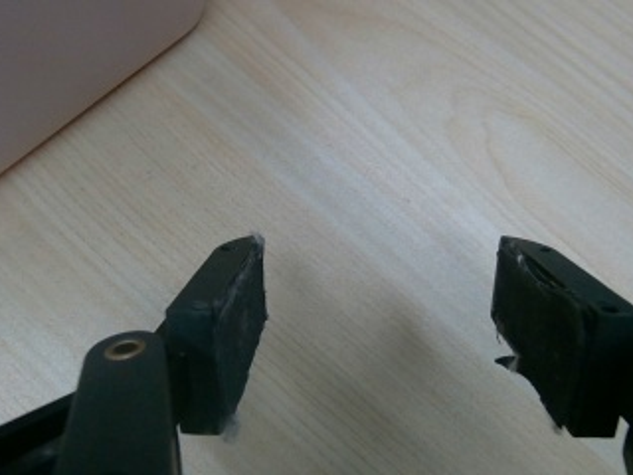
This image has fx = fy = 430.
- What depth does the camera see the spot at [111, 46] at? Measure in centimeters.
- Around 12.1 cm.
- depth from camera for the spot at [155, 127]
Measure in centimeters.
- Around 13.4 cm.
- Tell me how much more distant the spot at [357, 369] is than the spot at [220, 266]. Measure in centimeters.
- Around 3.9 cm.
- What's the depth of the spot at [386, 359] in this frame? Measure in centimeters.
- Around 12.1 cm.
